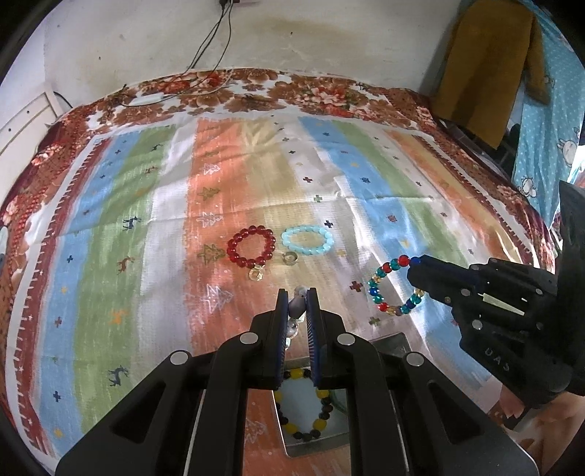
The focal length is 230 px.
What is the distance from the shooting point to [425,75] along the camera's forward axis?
90.5 cm

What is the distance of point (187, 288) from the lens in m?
0.262

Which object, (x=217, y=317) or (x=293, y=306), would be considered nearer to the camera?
(x=293, y=306)

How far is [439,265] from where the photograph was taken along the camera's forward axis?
13.9 cm

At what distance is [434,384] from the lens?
0.167 feet

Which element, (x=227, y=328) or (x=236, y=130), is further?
(x=236, y=130)

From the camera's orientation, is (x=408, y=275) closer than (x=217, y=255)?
Yes

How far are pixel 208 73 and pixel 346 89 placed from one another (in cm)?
61.6

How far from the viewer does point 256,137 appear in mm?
521

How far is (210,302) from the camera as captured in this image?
25.8 centimetres

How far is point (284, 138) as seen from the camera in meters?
0.535

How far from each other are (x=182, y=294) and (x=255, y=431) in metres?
0.185

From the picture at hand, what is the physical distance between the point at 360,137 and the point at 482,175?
0.604 metres

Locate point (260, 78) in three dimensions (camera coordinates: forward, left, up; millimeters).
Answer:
(740, 149, 669)

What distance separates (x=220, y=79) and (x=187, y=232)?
0.777 metres

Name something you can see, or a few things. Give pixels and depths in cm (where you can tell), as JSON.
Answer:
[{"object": "red bracelet", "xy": [251, 247]}, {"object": "striped cloth", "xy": [165, 227], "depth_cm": 31.3}]

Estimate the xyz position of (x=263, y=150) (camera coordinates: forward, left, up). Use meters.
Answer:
(0.490, 0.076, 0.213)

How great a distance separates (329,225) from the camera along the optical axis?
1.223ft
